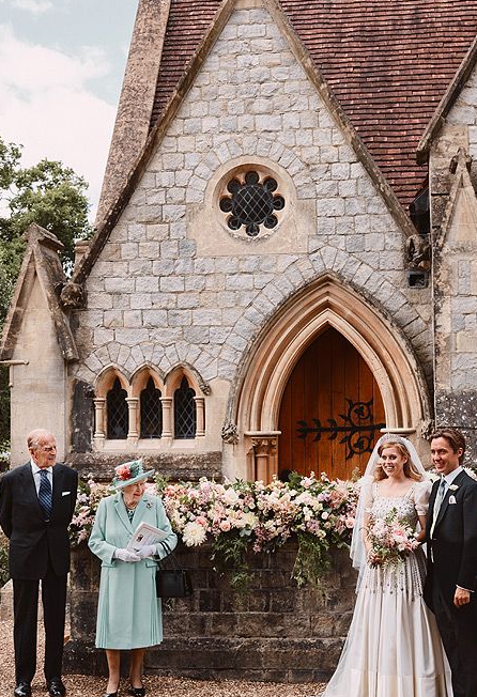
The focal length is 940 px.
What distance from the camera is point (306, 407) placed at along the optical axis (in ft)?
34.5

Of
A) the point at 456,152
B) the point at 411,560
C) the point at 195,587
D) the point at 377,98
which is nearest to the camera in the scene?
the point at 411,560

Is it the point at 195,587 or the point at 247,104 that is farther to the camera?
the point at 247,104

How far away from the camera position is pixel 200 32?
13.1m

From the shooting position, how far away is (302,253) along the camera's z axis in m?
9.81

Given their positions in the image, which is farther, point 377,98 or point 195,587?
point 377,98

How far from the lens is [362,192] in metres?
9.68

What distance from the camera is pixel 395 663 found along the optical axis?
5737mm

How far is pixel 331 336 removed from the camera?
10.6 meters

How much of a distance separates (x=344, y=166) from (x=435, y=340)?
2379 millimetres

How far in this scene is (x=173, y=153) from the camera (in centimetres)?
1013

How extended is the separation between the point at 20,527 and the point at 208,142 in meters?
5.03

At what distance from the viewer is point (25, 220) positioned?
3549 cm

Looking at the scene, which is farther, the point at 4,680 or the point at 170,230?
the point at 170,230

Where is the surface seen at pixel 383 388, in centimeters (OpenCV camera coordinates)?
(148, 41, 955)

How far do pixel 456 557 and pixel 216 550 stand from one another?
2.07 metres

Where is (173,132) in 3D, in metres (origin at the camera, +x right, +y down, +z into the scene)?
(-0.70, -2.33, 10.15)

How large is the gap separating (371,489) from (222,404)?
3.85 m

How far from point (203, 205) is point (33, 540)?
15.0 ft

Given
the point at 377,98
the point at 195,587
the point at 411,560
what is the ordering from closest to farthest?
the point at 411,560 → the point at 195,587 → the point at 377,98

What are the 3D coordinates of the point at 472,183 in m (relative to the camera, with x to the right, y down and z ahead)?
(2.13, -1.50, 8.52)

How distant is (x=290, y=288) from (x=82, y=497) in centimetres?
341

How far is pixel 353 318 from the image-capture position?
9.68 meters
